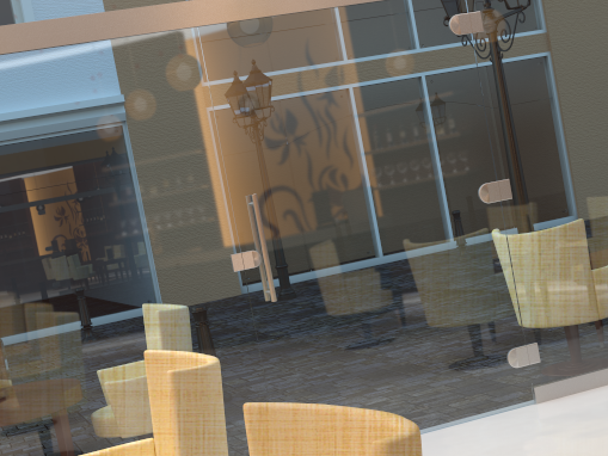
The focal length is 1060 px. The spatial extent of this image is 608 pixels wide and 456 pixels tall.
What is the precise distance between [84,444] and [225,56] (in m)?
2.23

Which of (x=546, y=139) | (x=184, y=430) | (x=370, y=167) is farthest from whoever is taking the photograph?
(x=546, y=139)

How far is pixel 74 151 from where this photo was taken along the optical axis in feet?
18.2

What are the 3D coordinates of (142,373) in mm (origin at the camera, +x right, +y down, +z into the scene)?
(-866, 779, 5619)

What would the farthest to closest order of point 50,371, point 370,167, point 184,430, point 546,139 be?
point 546,139 → point 370,167 → point 50,371 → point 184,430

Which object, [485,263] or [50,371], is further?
[485,263]

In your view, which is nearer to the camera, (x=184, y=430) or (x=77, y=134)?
(x=184, y=430)

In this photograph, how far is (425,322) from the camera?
20.3 ft

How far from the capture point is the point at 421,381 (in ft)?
20.3

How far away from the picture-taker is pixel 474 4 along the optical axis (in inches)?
251

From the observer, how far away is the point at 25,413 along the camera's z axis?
5398 mm

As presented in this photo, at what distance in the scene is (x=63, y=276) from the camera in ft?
18.0

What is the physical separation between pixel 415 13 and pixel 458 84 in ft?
1.58

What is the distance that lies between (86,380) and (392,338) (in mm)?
1774

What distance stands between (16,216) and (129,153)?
27.1 inches

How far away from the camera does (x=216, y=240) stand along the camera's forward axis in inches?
228

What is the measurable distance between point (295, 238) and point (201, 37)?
1215 mm

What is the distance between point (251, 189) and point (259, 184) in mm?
57

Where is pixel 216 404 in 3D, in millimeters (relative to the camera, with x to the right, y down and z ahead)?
(-302, 610, 3634)

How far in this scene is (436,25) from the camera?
628cm

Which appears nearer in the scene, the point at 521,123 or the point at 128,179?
the point at 128,179

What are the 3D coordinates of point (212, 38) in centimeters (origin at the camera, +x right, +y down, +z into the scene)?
(-50, -103, 581)

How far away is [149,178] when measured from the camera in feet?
18.6
